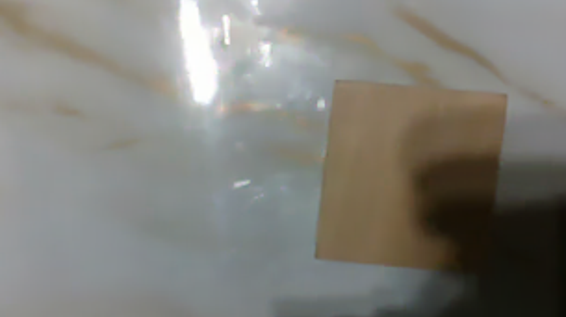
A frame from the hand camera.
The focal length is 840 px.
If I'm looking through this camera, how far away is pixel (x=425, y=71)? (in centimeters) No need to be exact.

The camera is 33 centimeters from pixel (x=425, y=71).

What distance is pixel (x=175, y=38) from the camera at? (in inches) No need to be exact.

Around 13 inches.

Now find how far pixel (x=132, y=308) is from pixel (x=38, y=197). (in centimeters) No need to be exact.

It comes to 6 centimeters.

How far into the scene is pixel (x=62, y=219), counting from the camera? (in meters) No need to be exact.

I'd say 0.34 meters.

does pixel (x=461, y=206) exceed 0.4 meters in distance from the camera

no

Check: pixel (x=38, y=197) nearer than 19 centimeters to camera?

no

